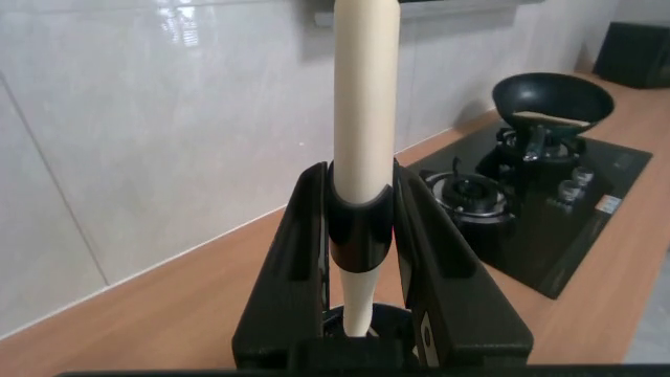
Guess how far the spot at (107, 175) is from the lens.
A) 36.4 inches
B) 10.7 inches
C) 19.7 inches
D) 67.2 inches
C
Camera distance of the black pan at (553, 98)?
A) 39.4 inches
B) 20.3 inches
A
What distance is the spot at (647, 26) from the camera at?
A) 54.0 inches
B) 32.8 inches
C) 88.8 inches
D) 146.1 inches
A
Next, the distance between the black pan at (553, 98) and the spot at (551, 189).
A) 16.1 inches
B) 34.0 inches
A
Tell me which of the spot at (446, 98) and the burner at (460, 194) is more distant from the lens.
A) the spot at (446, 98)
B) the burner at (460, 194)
A
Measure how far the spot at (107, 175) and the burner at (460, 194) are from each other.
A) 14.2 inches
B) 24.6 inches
B
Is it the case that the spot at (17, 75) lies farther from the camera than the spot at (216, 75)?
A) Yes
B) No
B
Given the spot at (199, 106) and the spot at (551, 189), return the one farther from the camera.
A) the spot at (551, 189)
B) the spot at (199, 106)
A
